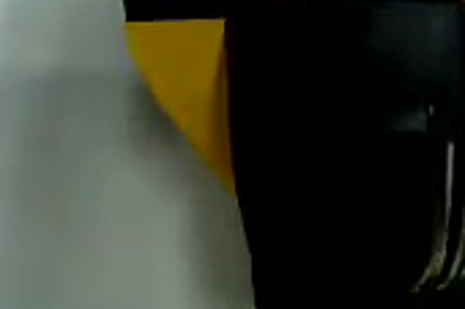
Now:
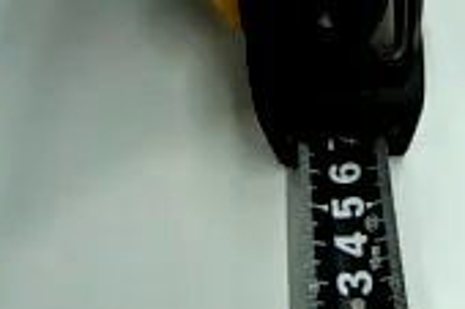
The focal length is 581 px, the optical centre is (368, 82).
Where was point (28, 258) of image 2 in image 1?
out of view
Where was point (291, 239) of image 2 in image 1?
out of view
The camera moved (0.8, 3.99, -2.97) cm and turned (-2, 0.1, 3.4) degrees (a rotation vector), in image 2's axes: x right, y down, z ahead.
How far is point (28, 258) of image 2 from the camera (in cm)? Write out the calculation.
Same point in image 1: out of view, so can't triangulate
Estimated depth ≈ 14.2 cm
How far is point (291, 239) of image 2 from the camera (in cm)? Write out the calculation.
Same point in image 1: out of view, so can't triangulate
Estimated depth ≈ 14.9 cm
